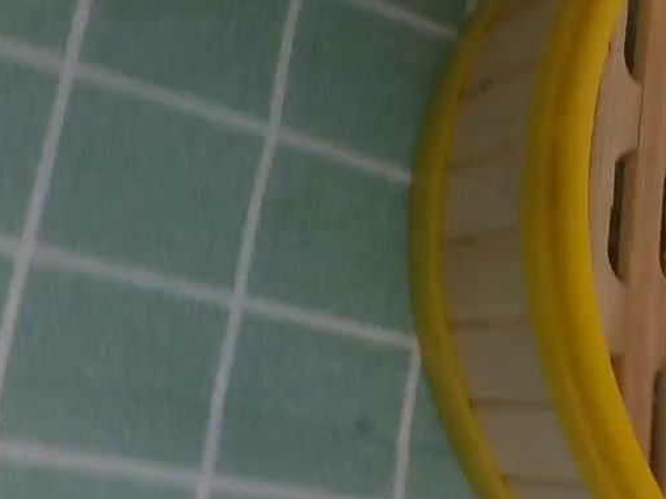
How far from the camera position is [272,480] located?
281 millimetres

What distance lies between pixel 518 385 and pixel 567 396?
25mm

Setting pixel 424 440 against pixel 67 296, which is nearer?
pixel 67 296

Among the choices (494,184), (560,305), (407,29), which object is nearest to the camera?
(560,305)

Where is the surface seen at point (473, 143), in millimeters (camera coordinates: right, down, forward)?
(34, -26, 286)

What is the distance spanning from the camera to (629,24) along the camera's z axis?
12.13 inches

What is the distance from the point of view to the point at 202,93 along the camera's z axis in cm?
28.8

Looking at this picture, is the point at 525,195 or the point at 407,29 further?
the point at 407,29

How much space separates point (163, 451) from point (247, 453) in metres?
0.020

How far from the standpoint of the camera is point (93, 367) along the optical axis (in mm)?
267

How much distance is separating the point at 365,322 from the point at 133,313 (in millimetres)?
59

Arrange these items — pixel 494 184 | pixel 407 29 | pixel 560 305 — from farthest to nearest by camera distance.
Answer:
pixel 407 29, pixel 494 184, pixel 560 305

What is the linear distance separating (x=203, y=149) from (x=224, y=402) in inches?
2.39

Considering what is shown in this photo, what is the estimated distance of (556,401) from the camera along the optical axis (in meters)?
0.251

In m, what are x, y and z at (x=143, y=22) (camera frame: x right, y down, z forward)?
(-0.045, -0.054, 0.283)

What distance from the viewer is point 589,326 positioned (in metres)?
0.242

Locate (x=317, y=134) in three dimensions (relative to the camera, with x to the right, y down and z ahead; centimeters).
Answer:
(-0.4, -2.9, 29.9)

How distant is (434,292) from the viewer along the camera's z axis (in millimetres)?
293

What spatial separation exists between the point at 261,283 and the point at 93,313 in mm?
41

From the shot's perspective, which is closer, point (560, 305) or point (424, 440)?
point (560, 305)

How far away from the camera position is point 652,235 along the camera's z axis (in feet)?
0.971

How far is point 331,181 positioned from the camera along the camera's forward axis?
29.9 centimetres
